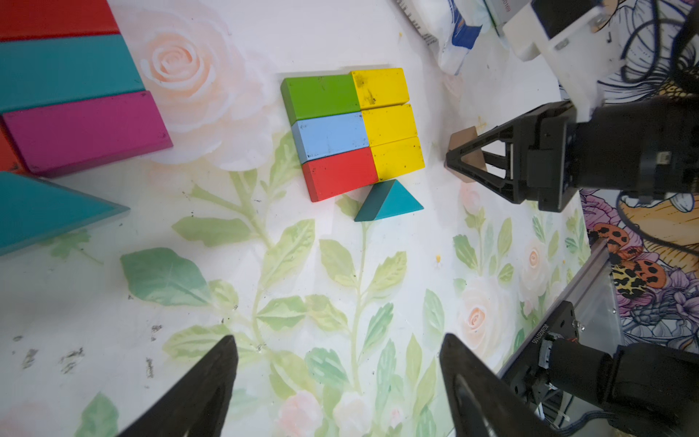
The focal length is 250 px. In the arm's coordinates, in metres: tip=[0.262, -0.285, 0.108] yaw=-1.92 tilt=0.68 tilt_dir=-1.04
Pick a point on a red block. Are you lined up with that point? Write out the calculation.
Red block: pixel (338, 173)
Where the gripper would land if lowered straight down: (279, 287)
Gap right in the image ≈ 0.044 m
Gap up in the image ≈ 0.083 m
Image right, in the arm's axes = (cos(yaw), sin(yaw)) = (cos(-1.92), sin(-1.92)) = (-0.342, -0.940)
Image up, in the arm's axes = (-sin(yaw), cos(yaw)) = (0.940, -0.342)
Move = gap right × image right + gap up × image up = 0.044 × (-0.342, -0.940) + 0.083 × (0.940, -0.342) = (0.063, -0.070) m
Target = tip + move = (0.262, -0.285) + (0.063, -0.070) = (0.325, -0.355) m
Distance to move = √(0.063² + (-0.070)²) = 0.094 m
Lined up (within 0.02 m)? 0.094 ≥ 0.02, so no
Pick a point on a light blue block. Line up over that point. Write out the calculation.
Light blue block: pixel (331, 135)
Where the gripper would land if lowered straight down: (279, 287)
Gap right in the image ≈ 0.038 m
Gap up in the image ≈ 0.112 m
Image right, in the arm's axes = (cos(yaw), sin(yaw)) = (cos(-1.92), sin(-1.92)) = (-0.342, -0.940)
Image up, in the arm's axes = (-sin(yaw), cos(yaw)) = (0.940, -0.342)
Move = gap right × image right + gap up × image up = 0.038 × (-0.342, -0.940) + 0.112 × (0.940, -0.342) = (0.092, -0.074) m
Target = tip + move = (0.262, -0.285) + (0.092, -0.074) = (0.354, -0.359) m
Distance to move = √(0.092² + (-0.074)²) = 0.118 m
Already lined up (within 0.02 m)? 0.118 ≥ 0.02, so no
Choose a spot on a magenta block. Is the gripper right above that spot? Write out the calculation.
Magenta block: pixel (74, 137)
Where the gripper would land if lowered straight down: (279, 287)
Gap right in the image ≈ -0.110 m
Gap up in the image ≈ 0.088 m
Image right, in the arm's axes = (cos(yaw), sin(yaw)) = (cos(-1.92), sin(-1.92)) = (-0.342, -0.940)
Image up, in the arm's axes = (-sin(yaw), cos(yaw)) = (0.940, -0.342)
Move = gap right × image right + gap up × image up = -0.110 × (-0.342, -0.940) + 0.088 × (0.940, -0.342) = (0.120, 0.073) m
Target = tip + move = (0.262, -0.285) + (0.120, 0.073) = (0.382, -0.212) m
Distance to move = √(0.120² + 0.073²) = 0.140 m
Lined up (within 0.02 m)? 0.140 ≥ 0.02, so no
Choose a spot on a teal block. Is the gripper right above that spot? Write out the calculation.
Teal block: pixel (389, 201)
Where the gripper would land if lowered straight down: (279, 287)
Gap right in the image ≈ 0.084 m
Gap up in the image ≈ 0.062 m
Image right, in the arm's axes = (cos(yaw), sin(yaw)) = (cos(-1.92), sin(-1.92)) = (-0.342, -0.940)
Image up, in the arm's axes = (-sin(yaw), cos(yaw)) = (0.940, -0.342)
Move = gap right × image right + gap up × image up = 0.084 × (-0.342, -0.940) + 0.062 × (0.940, -0.342) = (0.030, -0.100) m
Target = tip + move = (0.262, -0.285) + (0.030, -0.100) = (0.292, -0.385) m
Distance to move = √(0.030² + (-0.100)²) = 0.104 m
Lined up (within 0.02 m)? 0.104 ≥ 0.02, so no
